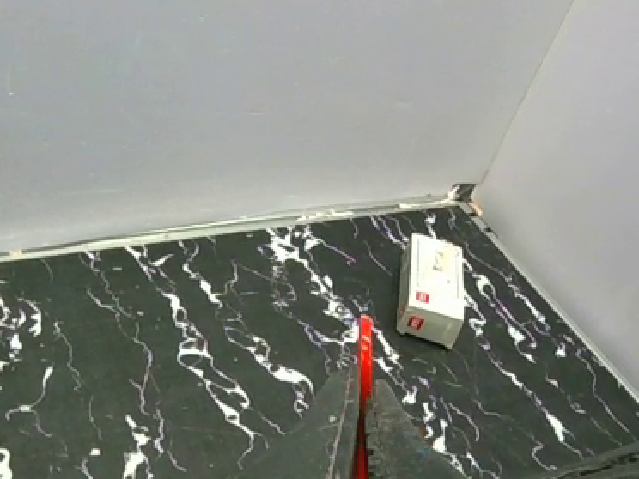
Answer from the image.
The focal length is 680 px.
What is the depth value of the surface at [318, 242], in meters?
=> 0.678 meters.
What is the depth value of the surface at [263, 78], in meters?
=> 0.613 meters.
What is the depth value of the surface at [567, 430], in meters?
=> 0.563 meters.
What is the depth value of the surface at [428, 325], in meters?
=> 0.595 meters.
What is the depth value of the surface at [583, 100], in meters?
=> 0.710 meters.
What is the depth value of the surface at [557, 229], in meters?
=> 0.752 meters.
